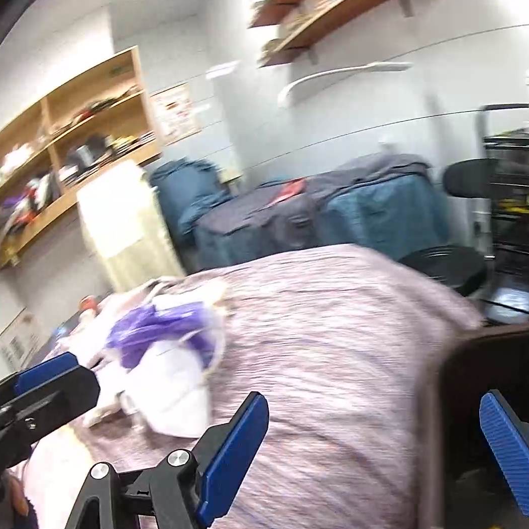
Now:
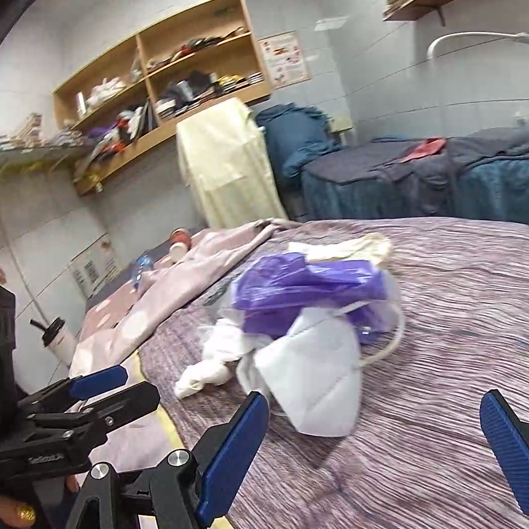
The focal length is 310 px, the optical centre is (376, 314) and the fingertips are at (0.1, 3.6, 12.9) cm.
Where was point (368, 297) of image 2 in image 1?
[196, 327]
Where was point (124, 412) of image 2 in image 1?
[50, 412]
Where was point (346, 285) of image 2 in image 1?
[177, 320]
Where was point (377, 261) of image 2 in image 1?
[213, 300]
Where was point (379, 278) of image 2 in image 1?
[199, 311]
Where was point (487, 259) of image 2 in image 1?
[299, 281]
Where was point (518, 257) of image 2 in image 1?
[323, 274]
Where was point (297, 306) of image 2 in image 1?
[148, 341]
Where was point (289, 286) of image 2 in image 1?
[142, 327]
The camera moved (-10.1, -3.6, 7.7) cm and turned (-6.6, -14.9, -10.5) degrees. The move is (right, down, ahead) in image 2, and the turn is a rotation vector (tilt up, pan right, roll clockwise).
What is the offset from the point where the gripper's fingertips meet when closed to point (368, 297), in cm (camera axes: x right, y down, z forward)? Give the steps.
Match in image 1: (196, 327)
Lens distortion: too large to triangulate
Estimated depth: about 24.5 cm
Right of the camera = (x - centre x) * depth / focal length = (368 - 376) * 24.5 / 310 = -0.6 cm
Down from the camera = (y - centre y) * depth / focal length = (297 - 314) * 24.5 / 310 = -1.3 cm
From the fingertips = (right, down, depth) - fingertips = (-0.6, -1.3, 24.5) - (0.1, 3.6, 12.9) = (-0.7, -4.9, 11.6) cm
Is that point where the fingertips would close? no
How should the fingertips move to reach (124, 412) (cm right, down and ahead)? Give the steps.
Match in image 1: (50, 412)
Lens distortion: large, but it mostly cancels out here
Corrected for the turn = (50, 412) rotated by (6.6, 14.9, 10.5) degrees = (183, 318)
Disparity in y = 318 - 412 = -94 px
Pixels from centre = 318 - 314 = 4 px
Depth = (focal length * move down - pixels from centre * move ahead) / disparity = (310 * (-3.6) - 4 * 7.7) / (-94) = (-1116 - 30.8) / (-94) = -1146.8 / (-94) = 12.2 cm
Right of the camera: about -13.9 cm
Down from the camera: about 5.4 cm
From the fingertips = (right, down, depth) - fingertips = (-13.9, 5.4, 12.2) - (0.1, 3.6, 12.9) = (-14.0, 1.8, -0.7) cm
Is that point where the fingertips would close? no
